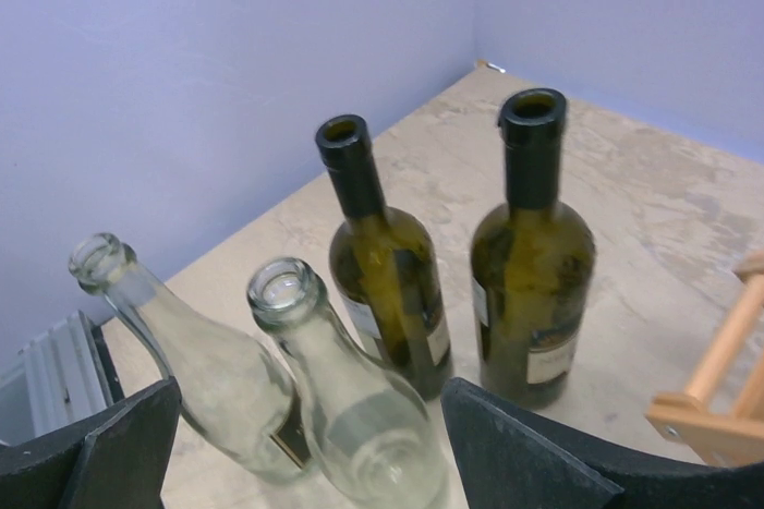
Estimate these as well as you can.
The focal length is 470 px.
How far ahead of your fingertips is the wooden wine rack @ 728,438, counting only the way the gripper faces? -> 0.019 m
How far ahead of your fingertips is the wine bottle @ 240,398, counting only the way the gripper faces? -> 0.096 m
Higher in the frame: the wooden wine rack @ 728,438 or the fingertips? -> The fingertips
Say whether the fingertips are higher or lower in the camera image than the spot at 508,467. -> Higher
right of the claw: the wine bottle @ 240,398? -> No
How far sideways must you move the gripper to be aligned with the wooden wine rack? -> 0.190 m right
